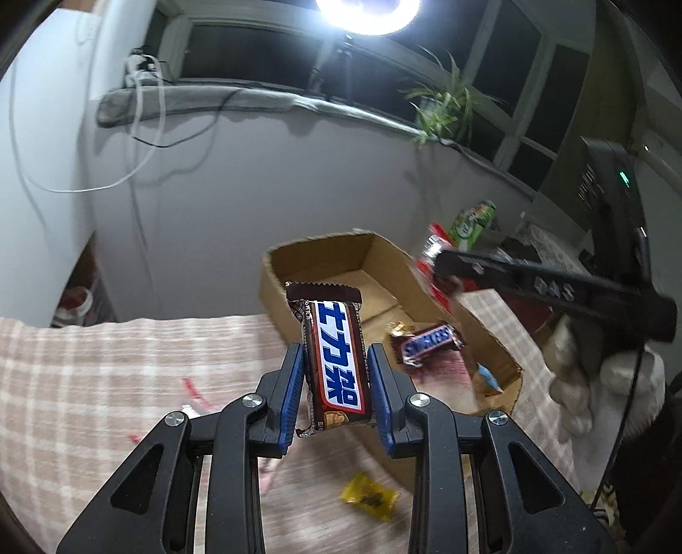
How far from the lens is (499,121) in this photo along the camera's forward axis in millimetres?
1344

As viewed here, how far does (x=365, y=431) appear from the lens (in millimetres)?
176

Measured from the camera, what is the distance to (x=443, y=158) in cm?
63.5

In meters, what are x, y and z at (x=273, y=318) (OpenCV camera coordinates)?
(-0.061, 0.033, 0.247)

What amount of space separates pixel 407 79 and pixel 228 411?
1555mm

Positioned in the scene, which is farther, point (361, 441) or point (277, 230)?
point (277, 230)

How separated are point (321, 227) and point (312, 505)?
61.1cm

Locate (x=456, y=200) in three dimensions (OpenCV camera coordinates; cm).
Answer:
(39.4, -27.3, 76.9)

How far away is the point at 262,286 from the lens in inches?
9.55

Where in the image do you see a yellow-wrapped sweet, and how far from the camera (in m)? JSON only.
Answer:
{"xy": [369, 501], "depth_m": 0.142}

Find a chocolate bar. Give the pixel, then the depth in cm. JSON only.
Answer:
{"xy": [335, 363], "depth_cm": 10.5}

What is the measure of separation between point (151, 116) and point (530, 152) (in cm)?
227.5

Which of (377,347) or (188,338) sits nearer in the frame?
(377,347)

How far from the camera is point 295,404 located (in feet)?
0.275

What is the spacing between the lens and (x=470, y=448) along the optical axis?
6.1 cm

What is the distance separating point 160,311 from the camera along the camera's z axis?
64.8cm

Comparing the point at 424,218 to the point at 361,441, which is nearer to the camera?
the point at 361,441

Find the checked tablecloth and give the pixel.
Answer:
[106, 363]

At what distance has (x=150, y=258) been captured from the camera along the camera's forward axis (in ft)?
1.747

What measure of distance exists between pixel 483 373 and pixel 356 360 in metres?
0.154
